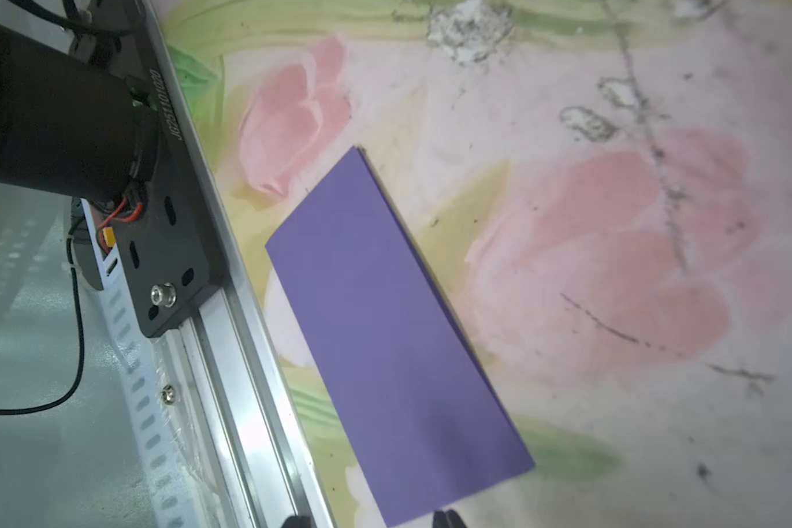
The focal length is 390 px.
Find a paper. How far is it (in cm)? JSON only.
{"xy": [394, 346], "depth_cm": 14.1}
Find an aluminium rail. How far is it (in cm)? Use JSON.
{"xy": [249, 393], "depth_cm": 18.5}
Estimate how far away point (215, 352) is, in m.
0.199
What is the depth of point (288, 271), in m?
0.168
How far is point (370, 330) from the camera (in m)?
0.146
